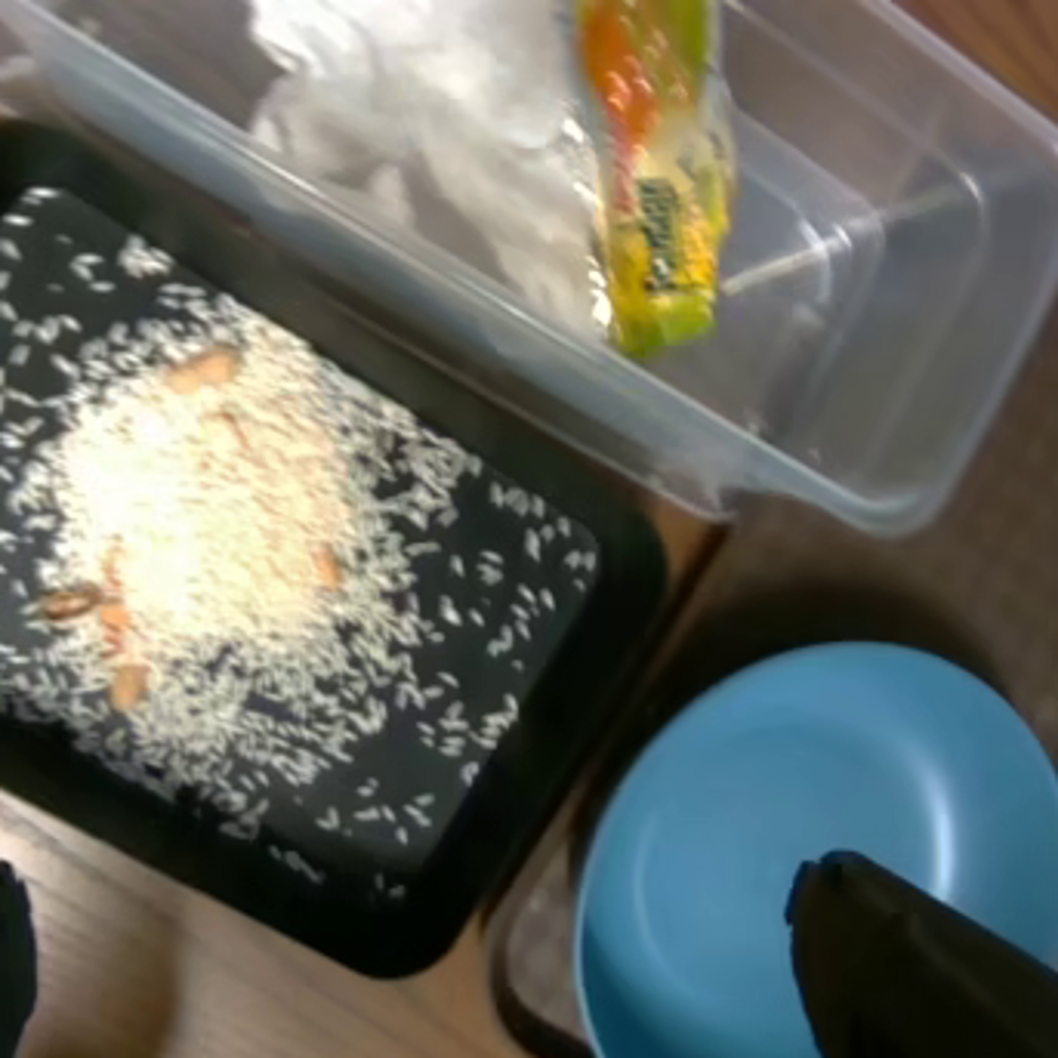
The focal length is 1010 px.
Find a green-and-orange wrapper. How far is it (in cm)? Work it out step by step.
Pixel: (649, 155)
Edges: (599, 181), (728, 171)
Span in the image = √((728 − 599)² + (181 − 171)²) = 129 px
Physical span ≈ 4.3 cm
Distance from the camera = focal length × physical span / span in the image = 1010 × 4.3 / 129 = 33.7 cm
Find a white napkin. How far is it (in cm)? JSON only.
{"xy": [399, 90], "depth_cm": 33.3}
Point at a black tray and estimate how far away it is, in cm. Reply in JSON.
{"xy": [430, 908], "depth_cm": 37.7}
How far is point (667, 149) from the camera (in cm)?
32.6
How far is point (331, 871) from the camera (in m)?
0.375
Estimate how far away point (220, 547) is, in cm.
35.6
